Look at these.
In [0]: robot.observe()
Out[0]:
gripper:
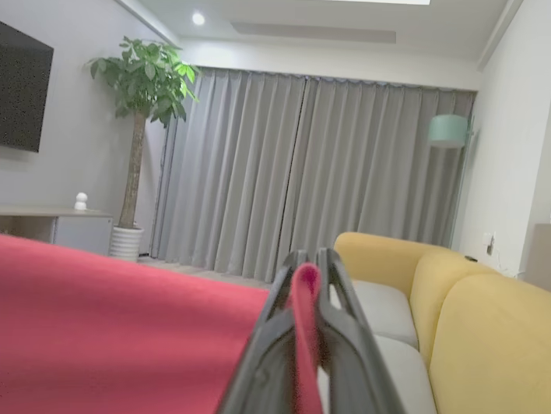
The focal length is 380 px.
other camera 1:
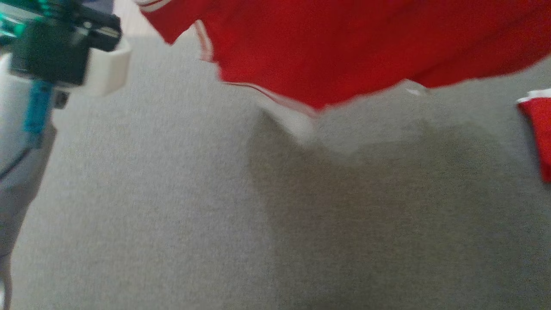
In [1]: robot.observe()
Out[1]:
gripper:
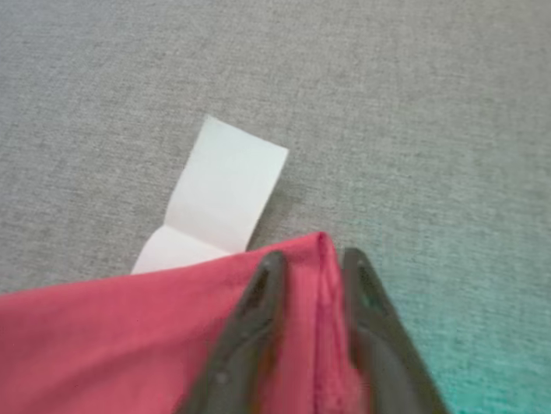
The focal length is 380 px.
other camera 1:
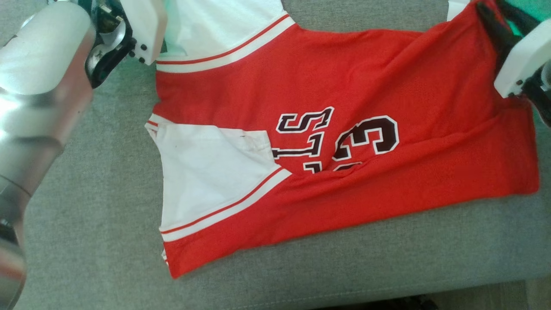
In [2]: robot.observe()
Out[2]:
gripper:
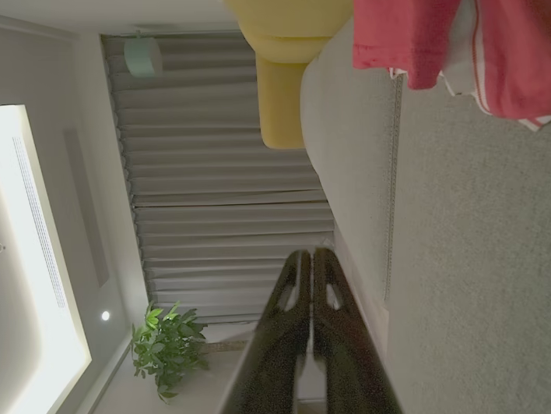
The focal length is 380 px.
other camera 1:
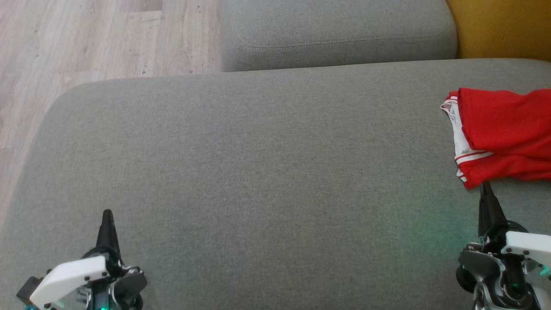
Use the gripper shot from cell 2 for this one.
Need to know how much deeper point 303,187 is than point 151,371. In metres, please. 0.52
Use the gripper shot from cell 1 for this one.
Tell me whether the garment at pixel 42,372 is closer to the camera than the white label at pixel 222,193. yes
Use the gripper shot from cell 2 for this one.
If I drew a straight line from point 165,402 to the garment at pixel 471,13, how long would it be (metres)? 3.70
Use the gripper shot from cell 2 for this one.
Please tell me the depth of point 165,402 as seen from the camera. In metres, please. 3.26
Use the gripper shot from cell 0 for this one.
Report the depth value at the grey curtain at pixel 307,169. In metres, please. 3.72
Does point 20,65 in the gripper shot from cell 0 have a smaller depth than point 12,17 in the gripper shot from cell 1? no
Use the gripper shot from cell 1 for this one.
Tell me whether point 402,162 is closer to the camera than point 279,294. no
